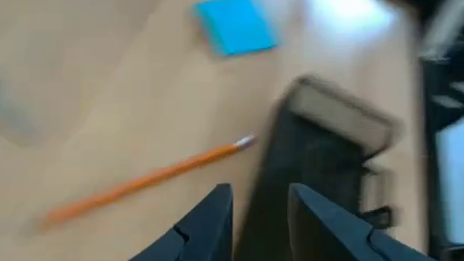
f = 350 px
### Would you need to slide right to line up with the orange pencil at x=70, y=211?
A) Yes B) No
B

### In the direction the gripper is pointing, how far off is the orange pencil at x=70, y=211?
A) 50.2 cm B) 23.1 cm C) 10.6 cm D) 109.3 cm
C

